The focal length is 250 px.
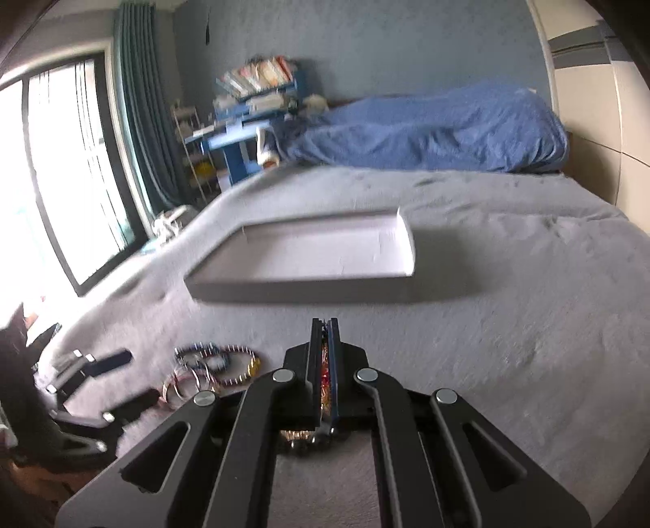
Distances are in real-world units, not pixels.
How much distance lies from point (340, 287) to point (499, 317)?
0.555 feet

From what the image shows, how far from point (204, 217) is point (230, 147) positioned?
1.48 m

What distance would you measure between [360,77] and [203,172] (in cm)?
157.2

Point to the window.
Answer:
[61, 163]

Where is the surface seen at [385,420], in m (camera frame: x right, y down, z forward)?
(0.018, 0.043, 0.059)

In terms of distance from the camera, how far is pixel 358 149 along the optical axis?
95.3 centimetres

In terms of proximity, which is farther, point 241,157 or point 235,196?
point 241,157

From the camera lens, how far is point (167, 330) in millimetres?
275

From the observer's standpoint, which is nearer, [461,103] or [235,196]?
[235,196]

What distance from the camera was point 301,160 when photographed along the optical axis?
1045mm

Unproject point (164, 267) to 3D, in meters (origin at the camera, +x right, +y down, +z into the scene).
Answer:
(-0.314, 0.001, 0.428)

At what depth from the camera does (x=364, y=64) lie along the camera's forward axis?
4.266ft

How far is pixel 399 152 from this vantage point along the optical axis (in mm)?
880

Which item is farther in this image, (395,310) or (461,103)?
(461,103)

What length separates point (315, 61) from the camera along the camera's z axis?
1375 millimetres

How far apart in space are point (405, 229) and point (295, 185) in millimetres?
563

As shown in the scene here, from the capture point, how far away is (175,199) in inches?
69.64

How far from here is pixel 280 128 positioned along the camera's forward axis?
1.07 meters
